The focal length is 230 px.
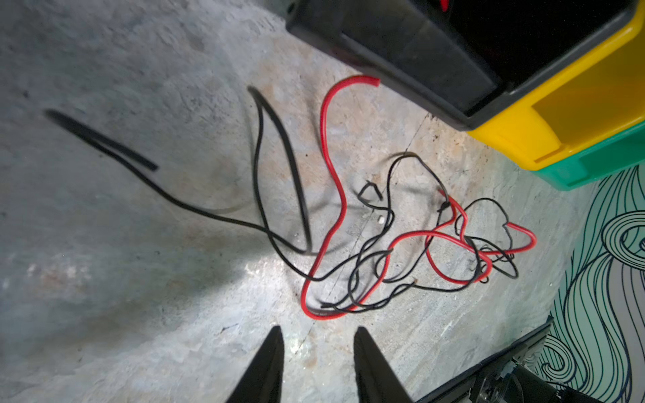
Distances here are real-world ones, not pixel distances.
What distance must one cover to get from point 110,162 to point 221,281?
6.3 cm

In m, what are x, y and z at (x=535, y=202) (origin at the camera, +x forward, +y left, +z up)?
(0.309, -0.298, 0.007)

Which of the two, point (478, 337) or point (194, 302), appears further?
point (478, 337)

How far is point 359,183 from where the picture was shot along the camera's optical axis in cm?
14.0

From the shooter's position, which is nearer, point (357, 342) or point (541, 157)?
point (357, 342)

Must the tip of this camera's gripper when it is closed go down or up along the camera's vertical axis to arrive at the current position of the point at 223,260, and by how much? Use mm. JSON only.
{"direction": "up", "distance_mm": 27}

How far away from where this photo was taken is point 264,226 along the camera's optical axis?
4.40 inches

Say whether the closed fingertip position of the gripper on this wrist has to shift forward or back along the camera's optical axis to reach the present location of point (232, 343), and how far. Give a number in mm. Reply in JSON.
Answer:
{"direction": "forward", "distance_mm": 26}

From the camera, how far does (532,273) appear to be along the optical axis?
384 mm

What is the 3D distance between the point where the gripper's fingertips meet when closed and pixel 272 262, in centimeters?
4.3

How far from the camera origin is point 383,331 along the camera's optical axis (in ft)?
0.626

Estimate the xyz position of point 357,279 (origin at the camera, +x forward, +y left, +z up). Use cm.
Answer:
(16.0, -2.8, -4.7)

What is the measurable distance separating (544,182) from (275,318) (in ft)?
1.277

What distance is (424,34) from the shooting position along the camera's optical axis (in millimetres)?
85

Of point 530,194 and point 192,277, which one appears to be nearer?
point 192,277

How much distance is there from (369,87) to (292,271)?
0.107m

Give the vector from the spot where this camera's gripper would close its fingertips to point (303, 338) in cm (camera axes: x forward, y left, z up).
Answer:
(5.2, 0.9, -2.8)

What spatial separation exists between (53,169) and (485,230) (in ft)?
1.060

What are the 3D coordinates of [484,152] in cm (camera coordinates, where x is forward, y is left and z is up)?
(20.9, -15.4, 4.8)

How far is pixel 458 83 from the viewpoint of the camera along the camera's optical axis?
106mm

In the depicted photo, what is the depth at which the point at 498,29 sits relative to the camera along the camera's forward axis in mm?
118

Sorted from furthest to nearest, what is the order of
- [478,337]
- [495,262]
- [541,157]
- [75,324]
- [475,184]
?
[478,337] > [495,262] > [475,184] > [541,157] > [75,324]

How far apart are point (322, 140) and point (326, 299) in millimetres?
94

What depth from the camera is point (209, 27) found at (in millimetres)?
85

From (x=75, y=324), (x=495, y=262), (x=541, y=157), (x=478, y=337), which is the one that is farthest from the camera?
(x=478, y=337)

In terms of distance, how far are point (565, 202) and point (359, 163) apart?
471 mm

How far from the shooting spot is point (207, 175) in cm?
9.6
